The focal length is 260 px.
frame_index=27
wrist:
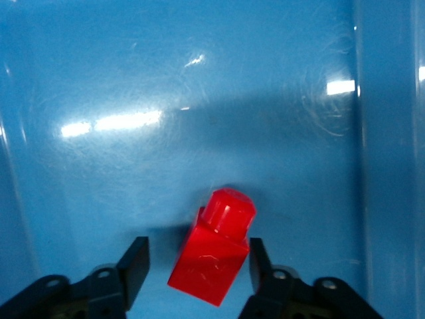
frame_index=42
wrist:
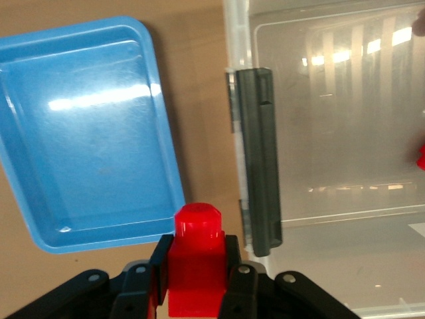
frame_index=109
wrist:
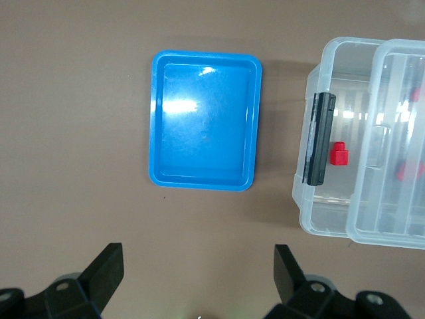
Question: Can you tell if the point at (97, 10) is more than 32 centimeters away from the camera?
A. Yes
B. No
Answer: A

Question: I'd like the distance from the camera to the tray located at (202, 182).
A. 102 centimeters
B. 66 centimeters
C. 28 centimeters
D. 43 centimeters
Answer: B

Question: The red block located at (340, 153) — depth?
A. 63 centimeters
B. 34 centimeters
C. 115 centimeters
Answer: A

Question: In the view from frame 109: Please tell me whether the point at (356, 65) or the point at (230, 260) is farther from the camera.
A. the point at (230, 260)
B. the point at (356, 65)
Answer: A

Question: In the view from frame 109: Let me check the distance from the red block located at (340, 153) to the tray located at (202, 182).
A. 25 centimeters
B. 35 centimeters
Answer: B

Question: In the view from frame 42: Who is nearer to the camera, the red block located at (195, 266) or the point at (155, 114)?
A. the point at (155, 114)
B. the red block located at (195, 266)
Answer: B

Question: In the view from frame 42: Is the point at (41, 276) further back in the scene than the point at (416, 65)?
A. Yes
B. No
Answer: A

